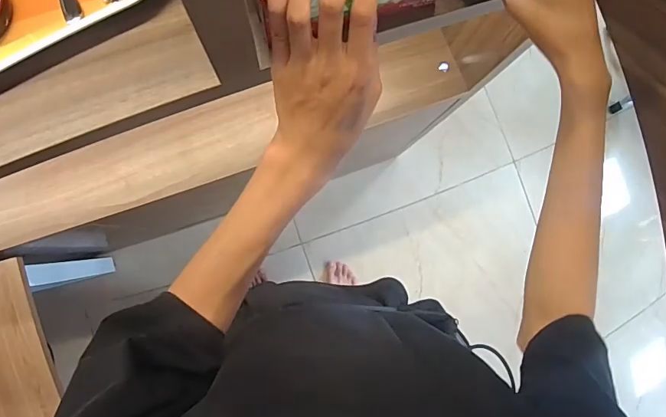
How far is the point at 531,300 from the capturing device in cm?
39.8

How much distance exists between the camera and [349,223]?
1.527 m

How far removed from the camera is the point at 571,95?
31.3 centimetres

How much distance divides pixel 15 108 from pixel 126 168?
0.441 metres

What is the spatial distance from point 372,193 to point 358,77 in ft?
4.135

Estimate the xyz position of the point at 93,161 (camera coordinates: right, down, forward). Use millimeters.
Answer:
(-424, -72, 756)

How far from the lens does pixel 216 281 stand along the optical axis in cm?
37.4

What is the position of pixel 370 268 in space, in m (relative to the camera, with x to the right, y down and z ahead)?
(0.127, 0.202, 1.566)

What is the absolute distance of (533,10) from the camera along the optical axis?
0.977 ft

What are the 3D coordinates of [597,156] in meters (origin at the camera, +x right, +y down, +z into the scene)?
(0.214, -0.033, 0.335)

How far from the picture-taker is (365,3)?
279mm

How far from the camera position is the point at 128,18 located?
0.342m

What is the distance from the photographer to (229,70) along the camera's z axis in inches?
13.53

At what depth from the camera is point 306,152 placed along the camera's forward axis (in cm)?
34.8
